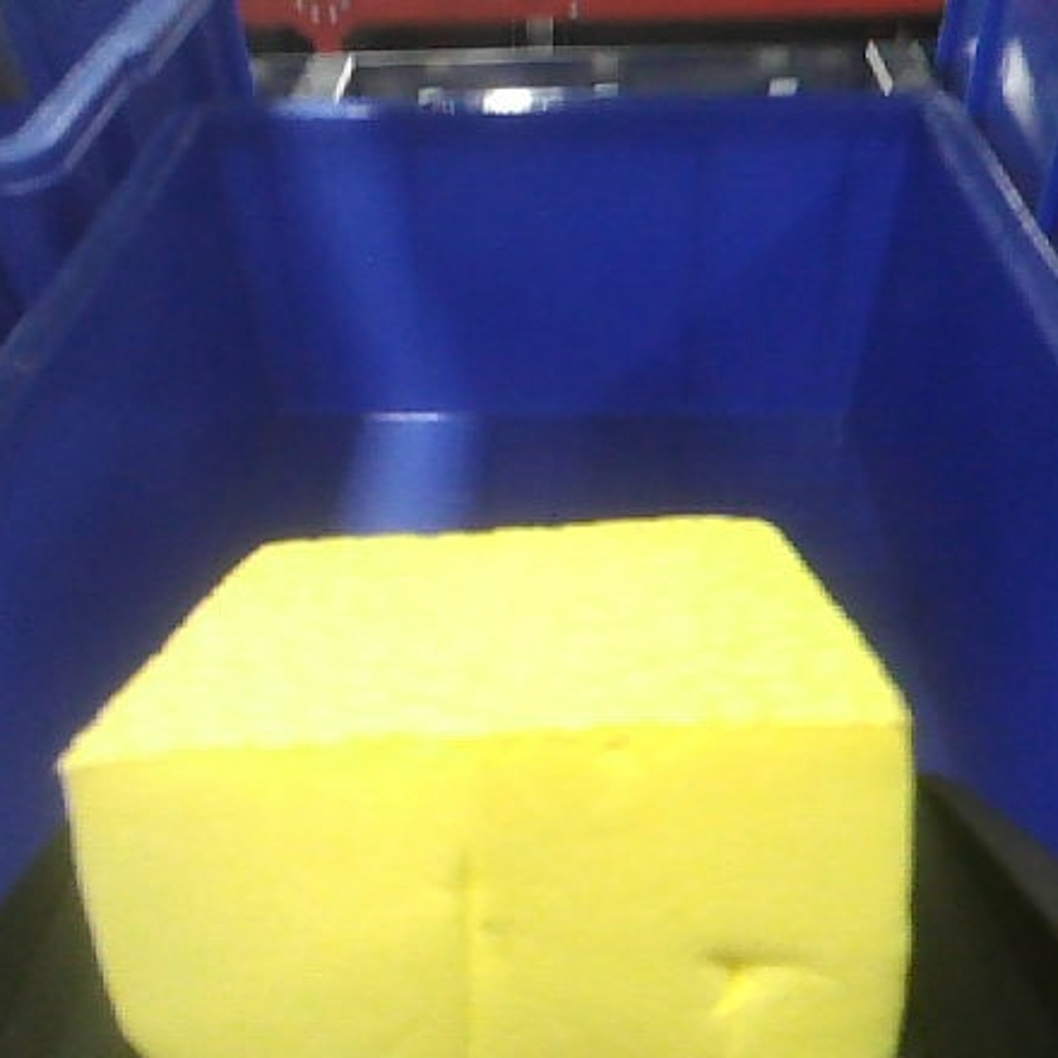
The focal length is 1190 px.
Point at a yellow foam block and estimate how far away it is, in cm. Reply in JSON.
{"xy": [494, 816], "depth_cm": 7.4}
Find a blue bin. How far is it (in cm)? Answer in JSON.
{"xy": [539, 268], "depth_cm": 59.3}
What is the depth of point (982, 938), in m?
0.082
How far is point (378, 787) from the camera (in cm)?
7.3
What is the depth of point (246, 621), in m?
0.089
